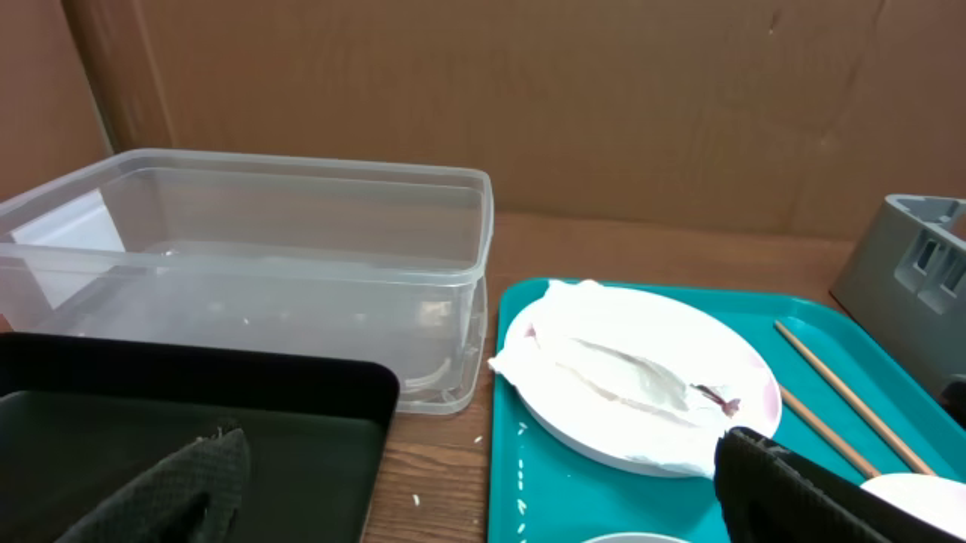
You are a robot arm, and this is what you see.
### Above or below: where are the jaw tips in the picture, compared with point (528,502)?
above

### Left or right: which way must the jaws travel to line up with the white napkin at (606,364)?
right

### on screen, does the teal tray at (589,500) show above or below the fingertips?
below

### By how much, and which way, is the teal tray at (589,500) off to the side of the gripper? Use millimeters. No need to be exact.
right by 59

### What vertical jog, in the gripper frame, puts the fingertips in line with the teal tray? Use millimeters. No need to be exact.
down by 161

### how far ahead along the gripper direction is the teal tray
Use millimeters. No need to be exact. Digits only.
118

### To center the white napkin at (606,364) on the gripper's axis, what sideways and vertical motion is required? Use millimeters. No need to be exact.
right by 86, then down by 140

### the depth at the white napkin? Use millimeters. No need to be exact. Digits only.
349

